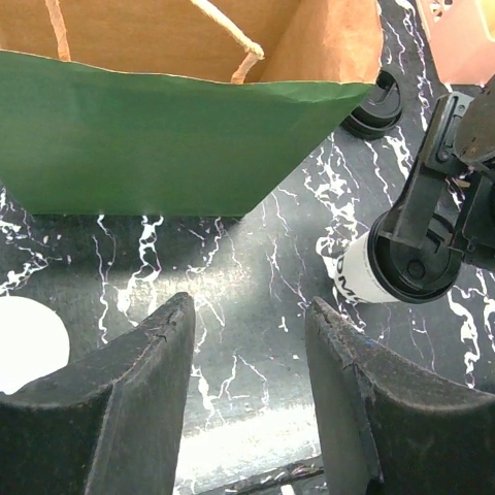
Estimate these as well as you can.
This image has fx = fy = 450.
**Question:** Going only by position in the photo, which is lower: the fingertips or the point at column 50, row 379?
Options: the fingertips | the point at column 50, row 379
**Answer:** the point at column 50, row 379

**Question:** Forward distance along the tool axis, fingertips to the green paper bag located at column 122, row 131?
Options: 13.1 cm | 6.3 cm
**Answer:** 13.1 cm

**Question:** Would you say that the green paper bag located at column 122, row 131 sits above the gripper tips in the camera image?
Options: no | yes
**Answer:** yes

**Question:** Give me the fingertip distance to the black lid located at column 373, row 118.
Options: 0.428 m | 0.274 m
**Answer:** 0.428 m

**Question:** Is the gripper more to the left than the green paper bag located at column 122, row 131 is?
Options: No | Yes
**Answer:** No

